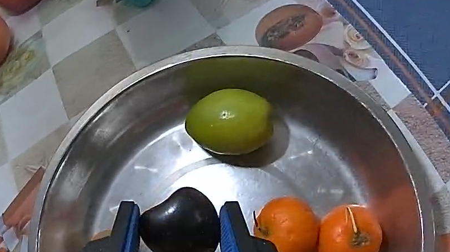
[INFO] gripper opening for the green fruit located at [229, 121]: 5 cm
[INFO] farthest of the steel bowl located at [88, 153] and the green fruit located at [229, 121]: the steel bowl
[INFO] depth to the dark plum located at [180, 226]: 12 cm
